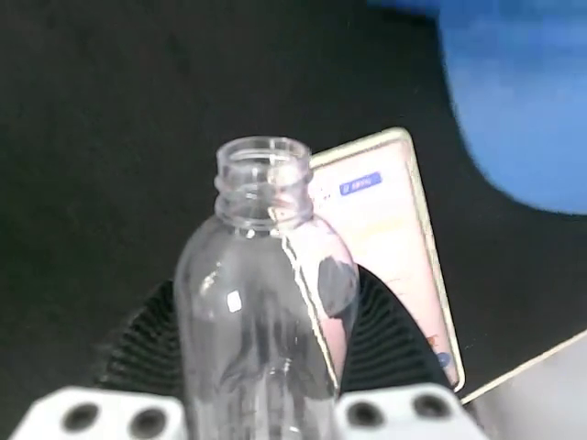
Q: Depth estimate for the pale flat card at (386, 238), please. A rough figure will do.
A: It's roughly 23 centimeters from the lens.
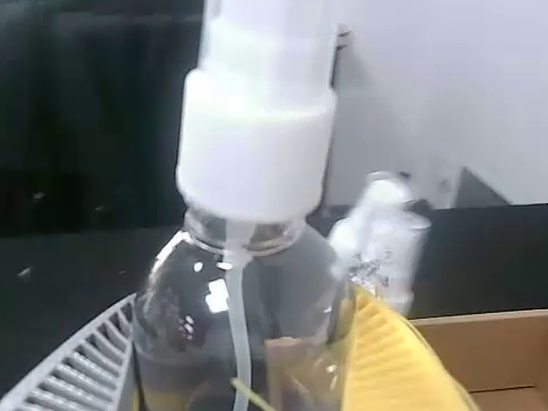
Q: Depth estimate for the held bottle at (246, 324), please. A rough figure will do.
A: It's roughly 9 centimeters from the lens.
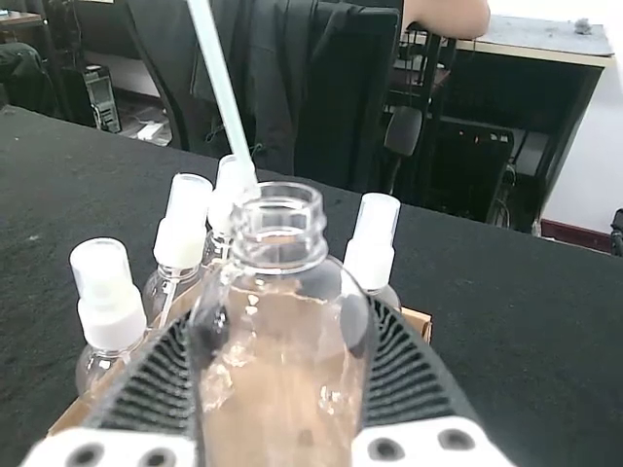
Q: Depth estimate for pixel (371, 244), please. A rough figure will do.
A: It's roughly 19 centimeters from the lens.
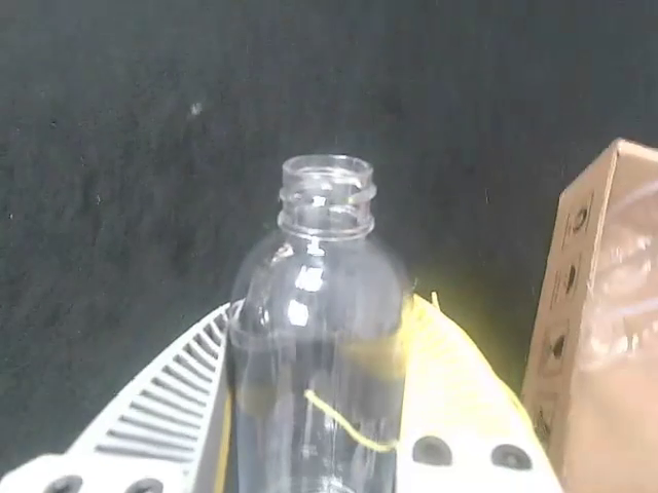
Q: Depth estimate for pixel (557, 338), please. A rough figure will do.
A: It's roughly 19 centimeters from the lens.
